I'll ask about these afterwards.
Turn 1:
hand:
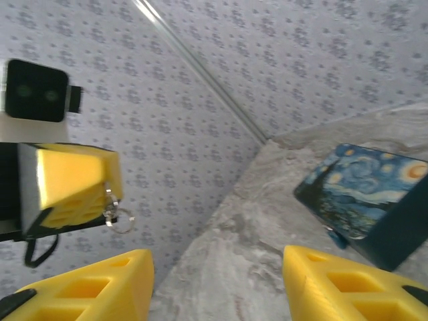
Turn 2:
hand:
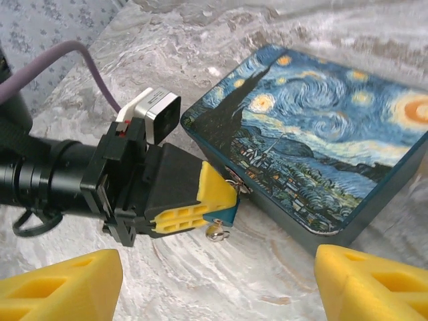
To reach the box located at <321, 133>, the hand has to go right.
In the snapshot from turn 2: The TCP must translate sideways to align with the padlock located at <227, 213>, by 0.9 cm right.
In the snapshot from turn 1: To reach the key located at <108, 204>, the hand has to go left.
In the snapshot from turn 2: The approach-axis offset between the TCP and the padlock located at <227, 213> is 10.1 cm.
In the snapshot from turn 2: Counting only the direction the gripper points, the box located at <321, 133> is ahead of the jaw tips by 11.4 cm.
